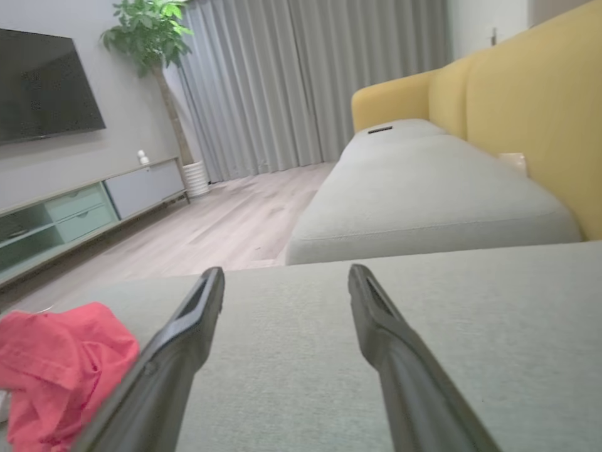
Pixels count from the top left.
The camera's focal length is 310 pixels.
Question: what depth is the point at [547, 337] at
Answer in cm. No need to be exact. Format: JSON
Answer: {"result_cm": 24}

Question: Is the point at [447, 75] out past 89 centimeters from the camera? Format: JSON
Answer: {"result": true}

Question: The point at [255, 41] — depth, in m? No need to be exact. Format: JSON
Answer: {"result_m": 3.58}

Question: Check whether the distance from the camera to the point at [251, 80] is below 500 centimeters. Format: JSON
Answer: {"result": true}

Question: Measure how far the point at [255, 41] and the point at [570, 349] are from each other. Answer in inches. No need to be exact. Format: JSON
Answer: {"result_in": 159}

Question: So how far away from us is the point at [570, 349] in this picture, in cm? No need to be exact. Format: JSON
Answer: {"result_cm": 22}

